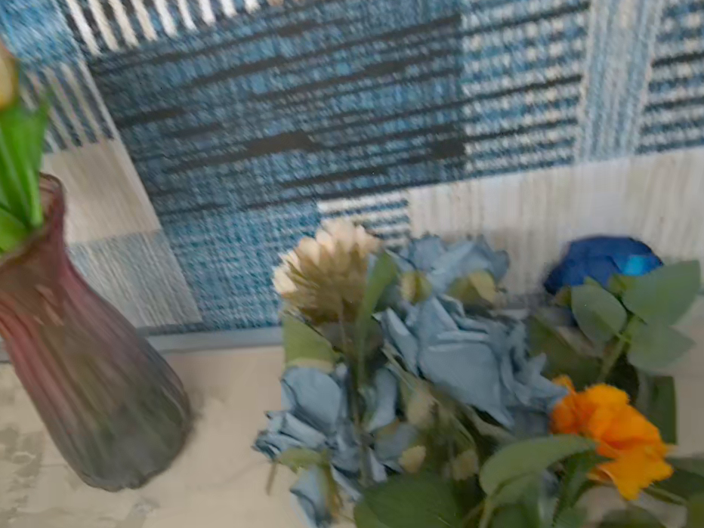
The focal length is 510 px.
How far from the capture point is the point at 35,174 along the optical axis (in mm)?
243

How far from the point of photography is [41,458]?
0.40m

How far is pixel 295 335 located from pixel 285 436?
11.2 centimetres

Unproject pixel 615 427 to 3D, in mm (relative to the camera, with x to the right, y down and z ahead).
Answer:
(130, 79, 293)

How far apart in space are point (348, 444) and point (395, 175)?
18.9cm

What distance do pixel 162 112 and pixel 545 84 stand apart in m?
0.26

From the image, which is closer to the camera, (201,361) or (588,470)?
(588,470)

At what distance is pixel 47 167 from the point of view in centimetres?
39.5

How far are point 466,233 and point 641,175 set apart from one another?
0.12 metres

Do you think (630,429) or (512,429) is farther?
(630,429)

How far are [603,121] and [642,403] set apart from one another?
6.55 inches

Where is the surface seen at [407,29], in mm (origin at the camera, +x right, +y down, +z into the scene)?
(31, -136, 336)

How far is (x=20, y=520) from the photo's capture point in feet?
1.18

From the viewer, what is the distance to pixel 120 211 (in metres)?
0.42

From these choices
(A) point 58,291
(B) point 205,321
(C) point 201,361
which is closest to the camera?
(A) point 58,291

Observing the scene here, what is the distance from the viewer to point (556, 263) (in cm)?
44.0

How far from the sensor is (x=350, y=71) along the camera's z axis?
351 mm

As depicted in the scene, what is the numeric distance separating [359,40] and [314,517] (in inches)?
11.17

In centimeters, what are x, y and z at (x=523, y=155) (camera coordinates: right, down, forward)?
(11.3, -7.0, 38.8)

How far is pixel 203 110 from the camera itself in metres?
0.37

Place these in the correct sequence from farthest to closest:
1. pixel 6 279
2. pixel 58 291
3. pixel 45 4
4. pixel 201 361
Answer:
pixel 201 361
pixel 45 4
pixel 58 291
pixel 6 279

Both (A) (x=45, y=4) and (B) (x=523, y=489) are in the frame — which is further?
(A) (x=45, y=4)

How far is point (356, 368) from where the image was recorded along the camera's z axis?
31.9 cm
